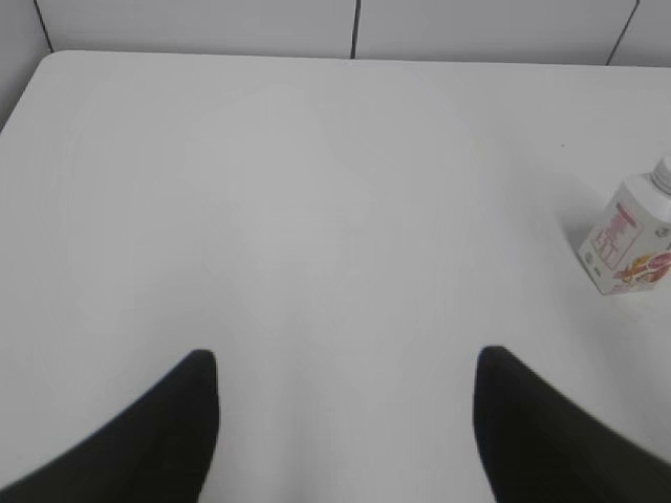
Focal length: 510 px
[request] Say whether the arm needs to shift left or right to align with the bottle at column 625, row 252.
[reply] right
[request] How far to go forward till I'm level with the bottle at column 625, row 252? (in centimeters) Just the number.
[reply] 25
